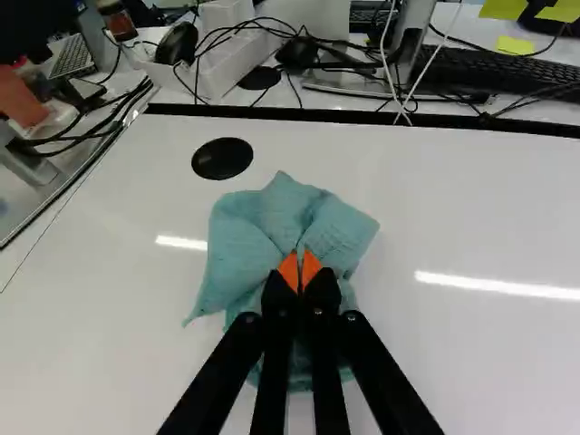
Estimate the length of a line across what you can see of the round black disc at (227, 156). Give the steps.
Physical size: about 8.8 cm
Opposite edges: (192, 168), (252, 148)
Size in the image = sqrt((252 - 192)^2 + (168 - 148)^2) = 63 px
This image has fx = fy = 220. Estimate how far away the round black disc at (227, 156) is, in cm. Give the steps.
Depth = focal length * physical size / size in the image = 220 * 8.8 / 63 = 30.7 cm
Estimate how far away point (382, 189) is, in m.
0.270
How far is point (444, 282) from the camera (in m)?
0.210
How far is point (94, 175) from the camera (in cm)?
29.6
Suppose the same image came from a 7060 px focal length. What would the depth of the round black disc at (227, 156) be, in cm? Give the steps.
Depth = focal length * physical size / size in the image = 7060 * 8.8 / 63 = 986.2 cm
